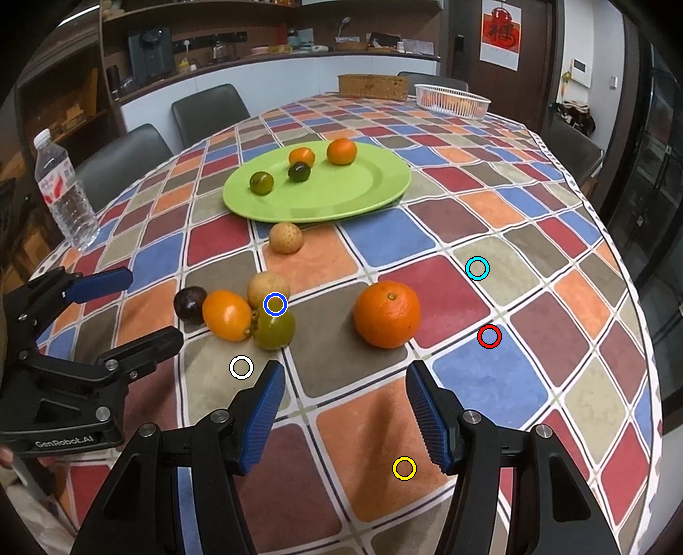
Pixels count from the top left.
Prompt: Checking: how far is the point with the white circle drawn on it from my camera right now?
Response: About 0.153m

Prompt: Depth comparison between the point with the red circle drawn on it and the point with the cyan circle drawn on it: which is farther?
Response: The point with the cyan circle drawn on it

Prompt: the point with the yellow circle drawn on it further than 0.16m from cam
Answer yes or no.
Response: No

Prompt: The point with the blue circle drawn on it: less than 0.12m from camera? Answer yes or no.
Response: No

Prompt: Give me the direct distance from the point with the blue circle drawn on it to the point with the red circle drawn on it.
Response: About 0.144m

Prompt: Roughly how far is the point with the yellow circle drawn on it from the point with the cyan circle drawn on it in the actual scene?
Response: About 0.165m

